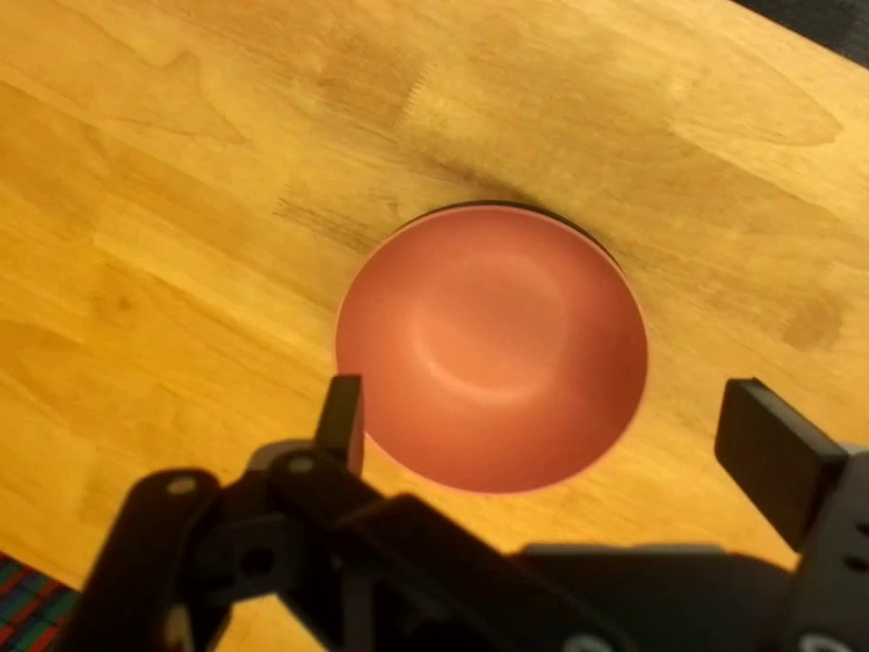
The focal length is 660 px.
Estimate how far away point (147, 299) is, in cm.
47.7
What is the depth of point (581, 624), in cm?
7.1
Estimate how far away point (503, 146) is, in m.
0.406
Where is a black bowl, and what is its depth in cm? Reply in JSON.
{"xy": [540, 210], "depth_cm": 41.4}
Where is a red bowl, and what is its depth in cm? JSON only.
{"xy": [491, 336], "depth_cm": 42.8}
